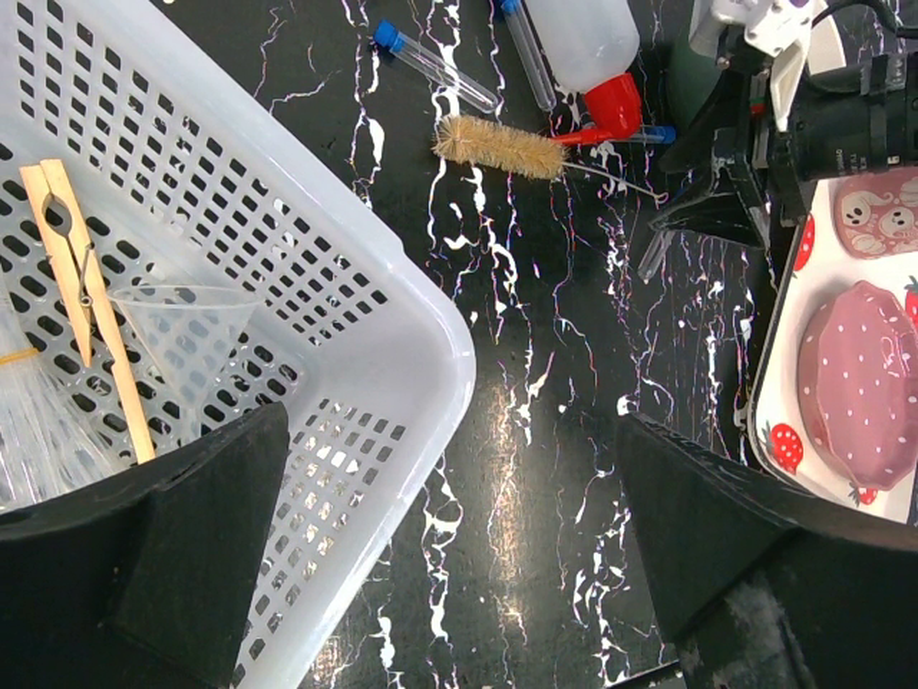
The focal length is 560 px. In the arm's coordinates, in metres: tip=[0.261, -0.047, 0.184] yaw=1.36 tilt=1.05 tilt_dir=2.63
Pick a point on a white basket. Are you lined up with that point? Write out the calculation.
White basket: pixel (198, 193)
Spot straight below the gripper: (320, 416)
Offset right in the image ≈ -0.062 m
Offset up in the image ≈ 0.092 m
Image right, in the arm's axes = (cos(yaw), sin(yaw)) = (cos(1.36), sin(1.36)) = (0.209, 0.978)
Image up, in the arm's axes = (-sin(yaw), cos(yaw)) = (-0.978, 0.209)
Move = offset right × image right + offset up × image up = -0.062 × (0.209, 0.978) + 0.092 × (-0.978, 0.209) = (-0.103, -0.041) m
Goal = tip + move = (0.261, -0.047) + (-0.103, -0.041) = (0.158, -0.088) m
Length of the move = √((-0.103)² + (-0.041)²) = 0.111 m
Lined up (within 0.02 m)? 0.111 ≥ 0.02, so no
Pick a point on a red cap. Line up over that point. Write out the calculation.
Red cap: pixel (613, 104)
Spot straight below the gripper: (320, 416)
Offset right in the image ≈ 0.185 m
Offset up in the image ≈ 0.209 m
Image right, in the arm's axes = (cos(yaw), sin(yaw)) = (cos(1.36), sin(1.36)) = (0.209, 0.978)
Image up, in the arm's axes = (-sin(yaw), cos(yaw)) = (-0.978, 0.209)
Move = offset right × image right + offset up × image up = 0.185 × (0.209, 0.978) + 0.209 × (-0.978, 0.209) = (-0.166, 0.225) m
Goal = tip + move = (0.261, -0.047) + (-0.166, 0.225) = (0.095, 0.178) m
Length of the move = √((-0.166)² + 0.225²) = 0.280 m
Lined up already (within 0.02 m)? 0.280 ≥ 0.02, so no
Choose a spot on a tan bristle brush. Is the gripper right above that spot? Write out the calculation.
Tan bristle brush: pixel (466, 139)
Spot straight below the gripper: (320, 416)
Offset right in the image ≈ 0.085 m
Offset up in the image ≈ 0.168 m
Image right, in the arm's axes = (cos(yaw), sin(yaw)) = (cos(1.36), sin(1.36)) = (0.209, 0.978)
Image up, in the arm's axes = (-sin(yaw), cos(yaw)) = (-0.978, 0.209)
Move = offset right × image right + offset up × image up = 0.085 × (0.209, 0.978) + 0.168 × (-0.978, 0.209) = (-0.147, 0.118) m
Goal = tip + move = (0.261, -0.047) + (-0.147, 0.118) = (0.114, 0.071) m
Length of the move = √((-0.147)² + 0.118²) = 0.189 m
Lined up (within 0.02 m)? 0.189 ≥ 0.02, so no
